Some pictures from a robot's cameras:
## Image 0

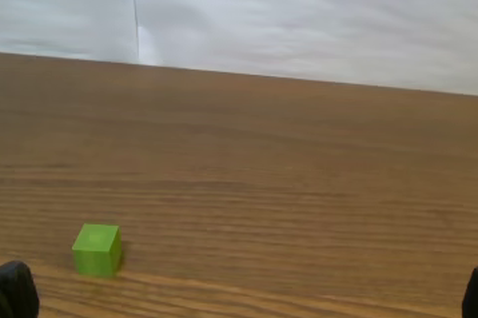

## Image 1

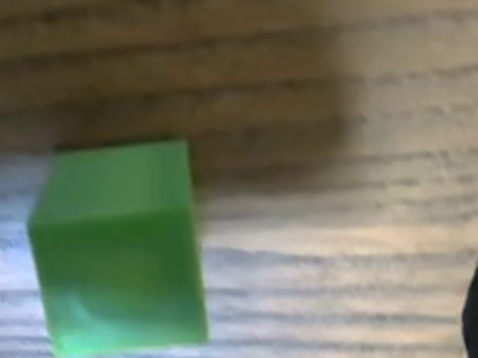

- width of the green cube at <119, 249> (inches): 1
